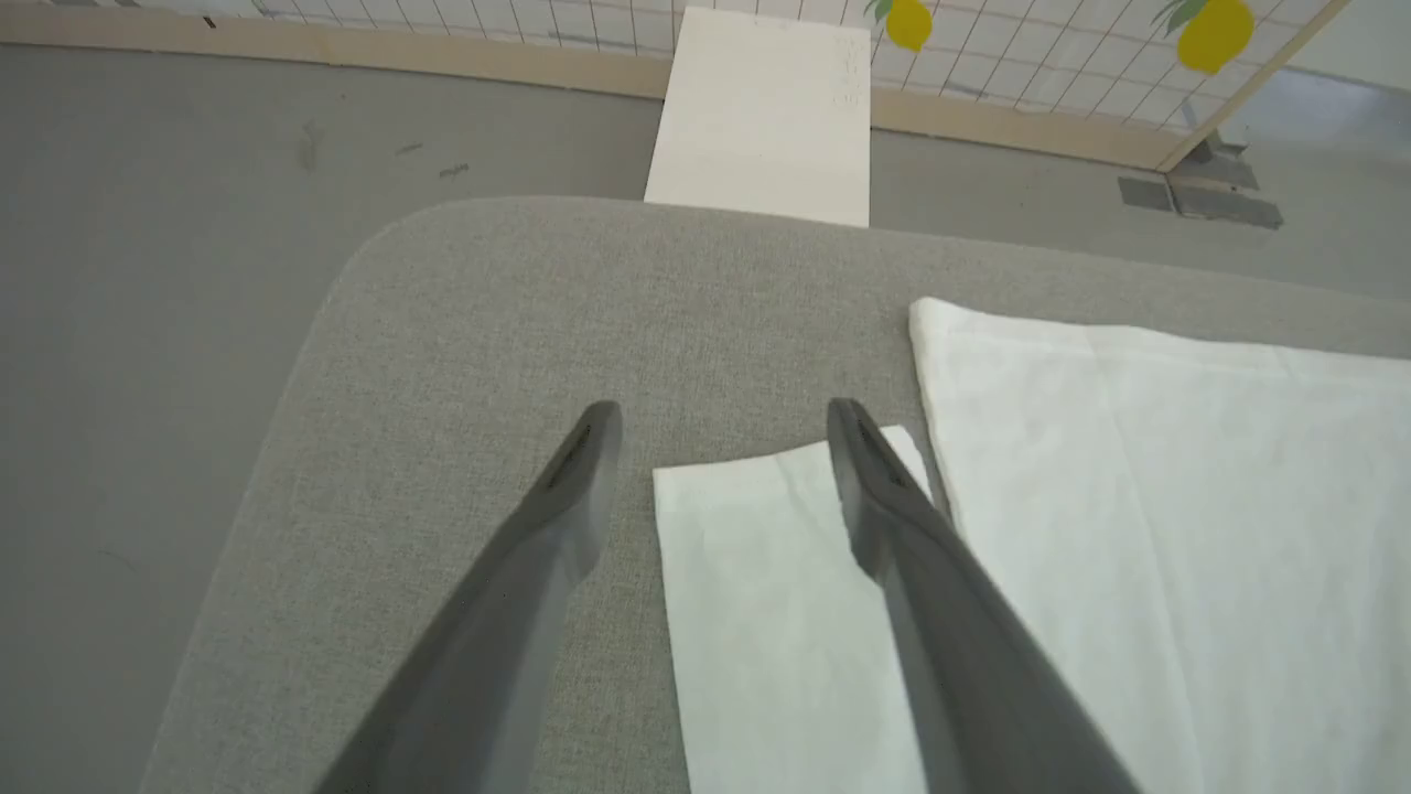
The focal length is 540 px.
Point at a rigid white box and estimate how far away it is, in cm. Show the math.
Location: (761, 110)
Edges: (664, 103), (871, 127)
Size in pixels = √((871 − 664)² + (127 − 103)²) = 208 px
True size ≈ 22.4 cm
Distance from the camera = focal length × true size / size in pixels = 540 × 22.4 / 208 = 58.2 cm
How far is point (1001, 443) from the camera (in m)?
0.219
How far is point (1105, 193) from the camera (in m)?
0.738
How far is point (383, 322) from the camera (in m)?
0.256
